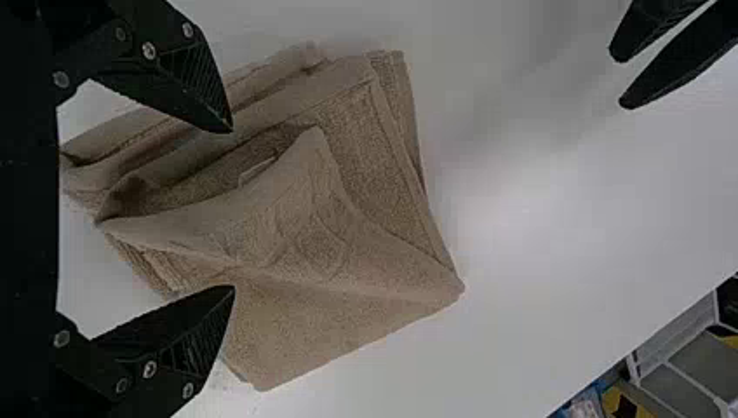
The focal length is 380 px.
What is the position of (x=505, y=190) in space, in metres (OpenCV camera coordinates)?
(0.113, -0.014, 0.327)

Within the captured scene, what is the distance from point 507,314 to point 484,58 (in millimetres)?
239

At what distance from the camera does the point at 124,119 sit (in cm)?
21.1

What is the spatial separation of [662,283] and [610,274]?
9.1cm

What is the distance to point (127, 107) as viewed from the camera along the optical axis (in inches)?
8.65

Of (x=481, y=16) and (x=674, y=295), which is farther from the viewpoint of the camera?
(x=674, y=295)

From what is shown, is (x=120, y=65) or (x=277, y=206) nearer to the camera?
(x=120, y=65)

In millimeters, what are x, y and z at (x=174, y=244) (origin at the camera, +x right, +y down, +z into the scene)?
(-111, 21, 209)

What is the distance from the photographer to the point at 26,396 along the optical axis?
9.1cm

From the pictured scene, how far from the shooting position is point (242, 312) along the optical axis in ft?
0.838

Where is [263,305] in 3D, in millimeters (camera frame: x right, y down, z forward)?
(-76, 68, 259)

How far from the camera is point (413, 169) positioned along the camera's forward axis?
0.268 m

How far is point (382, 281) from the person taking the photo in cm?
27.1

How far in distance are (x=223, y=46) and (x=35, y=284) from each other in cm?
17.8

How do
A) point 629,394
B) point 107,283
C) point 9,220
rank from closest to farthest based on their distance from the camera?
1. point 9,220
2. point 107,283
3. point 629,394

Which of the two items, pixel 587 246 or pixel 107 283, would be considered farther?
pixel 587 246

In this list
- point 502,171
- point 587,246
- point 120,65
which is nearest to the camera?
point 120,65

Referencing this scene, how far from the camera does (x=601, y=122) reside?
1.115 ft

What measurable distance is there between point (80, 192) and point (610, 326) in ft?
1.661

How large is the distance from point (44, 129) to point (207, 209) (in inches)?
4.75

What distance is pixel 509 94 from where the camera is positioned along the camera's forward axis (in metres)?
0.301

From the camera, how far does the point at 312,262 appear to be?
25.1cm

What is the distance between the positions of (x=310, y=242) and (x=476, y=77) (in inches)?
6.90
